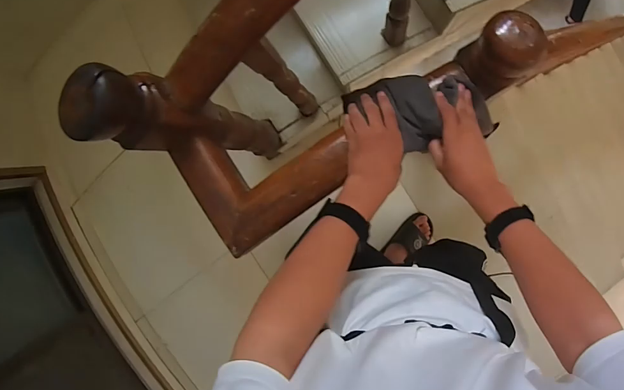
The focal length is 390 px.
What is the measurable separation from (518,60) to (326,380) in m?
0.425

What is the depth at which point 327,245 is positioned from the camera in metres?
0.405

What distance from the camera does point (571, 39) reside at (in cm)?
69.5

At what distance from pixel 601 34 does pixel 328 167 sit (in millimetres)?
900

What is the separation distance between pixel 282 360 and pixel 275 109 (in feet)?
3.049

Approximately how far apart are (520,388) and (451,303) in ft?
0.585

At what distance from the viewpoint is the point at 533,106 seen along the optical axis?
4.913 ft

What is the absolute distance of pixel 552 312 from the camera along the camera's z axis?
335 millimetres

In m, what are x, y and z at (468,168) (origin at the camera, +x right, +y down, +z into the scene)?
(0.204, -0.039, 0.486)

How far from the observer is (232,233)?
0.612m

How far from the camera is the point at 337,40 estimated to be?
100.2cm

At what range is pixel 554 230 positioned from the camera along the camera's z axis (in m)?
1.359

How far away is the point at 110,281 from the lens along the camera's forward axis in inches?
58.03

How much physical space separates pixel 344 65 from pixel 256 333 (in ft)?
2.610

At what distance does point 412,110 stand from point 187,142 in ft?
1.143

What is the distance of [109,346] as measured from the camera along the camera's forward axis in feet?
4.694

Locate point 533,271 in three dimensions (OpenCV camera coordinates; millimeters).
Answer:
(244, 82, 379)

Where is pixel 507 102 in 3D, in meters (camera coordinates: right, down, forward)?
(0.782, -0.406, 1.449)
